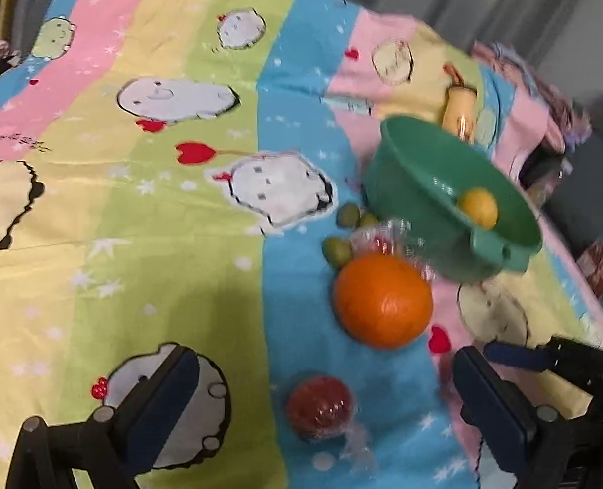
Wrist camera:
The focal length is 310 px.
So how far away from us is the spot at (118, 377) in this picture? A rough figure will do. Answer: 128 millimeters.
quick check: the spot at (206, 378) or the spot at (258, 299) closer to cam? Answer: The spot at (206, 378).
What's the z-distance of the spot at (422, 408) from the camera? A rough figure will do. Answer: 163 millimeters.
